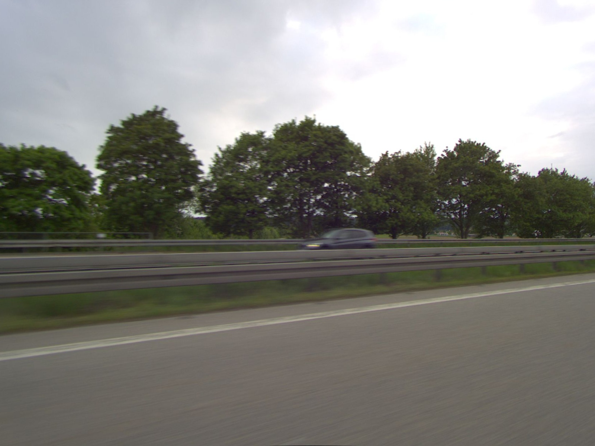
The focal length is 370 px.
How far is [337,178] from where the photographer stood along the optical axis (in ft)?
95.4

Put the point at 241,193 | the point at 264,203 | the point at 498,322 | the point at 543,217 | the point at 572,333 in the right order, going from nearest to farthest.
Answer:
the point at 572,333
the point at 498,322
the point at 241,193
the point at 264,203
the point at 543,217

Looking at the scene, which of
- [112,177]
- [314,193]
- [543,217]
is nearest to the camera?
[112,177]

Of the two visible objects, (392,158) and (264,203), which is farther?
(392,158)

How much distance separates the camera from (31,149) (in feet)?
111

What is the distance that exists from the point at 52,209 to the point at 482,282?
3493 cm

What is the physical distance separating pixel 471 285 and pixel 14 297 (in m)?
9.33

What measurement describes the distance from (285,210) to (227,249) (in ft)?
35.6

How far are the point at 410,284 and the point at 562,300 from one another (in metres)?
3.20

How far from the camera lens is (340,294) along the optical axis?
7572 millimetres

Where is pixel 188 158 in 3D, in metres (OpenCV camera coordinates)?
(-7.52, -4.25, 25.74)

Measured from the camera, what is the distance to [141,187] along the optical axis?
982 inches

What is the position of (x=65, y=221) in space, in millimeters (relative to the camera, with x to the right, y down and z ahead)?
(-22244, -126, 36163)

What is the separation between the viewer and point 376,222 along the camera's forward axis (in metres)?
39.1

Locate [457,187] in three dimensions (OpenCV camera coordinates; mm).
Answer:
(17391, -3687, 39114)

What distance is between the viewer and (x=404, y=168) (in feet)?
118

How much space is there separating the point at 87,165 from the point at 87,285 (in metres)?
36.1

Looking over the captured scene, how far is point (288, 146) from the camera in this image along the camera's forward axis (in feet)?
101

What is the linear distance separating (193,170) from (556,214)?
151ft

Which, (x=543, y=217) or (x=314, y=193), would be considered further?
(x=543, y=217)

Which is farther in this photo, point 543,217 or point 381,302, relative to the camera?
point 543,217

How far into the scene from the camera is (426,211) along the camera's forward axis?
37593mm

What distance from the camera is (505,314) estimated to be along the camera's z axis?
6.33 meters
